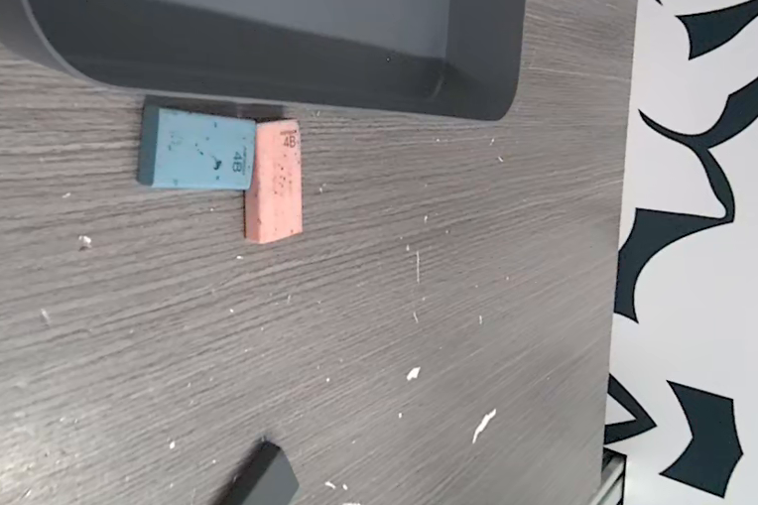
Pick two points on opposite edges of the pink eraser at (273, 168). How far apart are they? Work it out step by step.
True size ≈ 4.4 cm
Edge pixels: (273, 122), (273, 241)
Size in the image = 241 - 122 = 119 px
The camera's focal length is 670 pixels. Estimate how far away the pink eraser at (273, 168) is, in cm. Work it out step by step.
Distance from the camera = focal length * true size / size in the image = 670 * 4.4 / 119 = 24.8 cm
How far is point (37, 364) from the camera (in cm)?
20.2
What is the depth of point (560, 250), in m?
0.539
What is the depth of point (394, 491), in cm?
37.1
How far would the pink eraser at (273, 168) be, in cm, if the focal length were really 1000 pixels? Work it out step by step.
Distance from the camera = focal length * true size / size in the image = 1000 * 4.4 / 119 = 37.0 cm
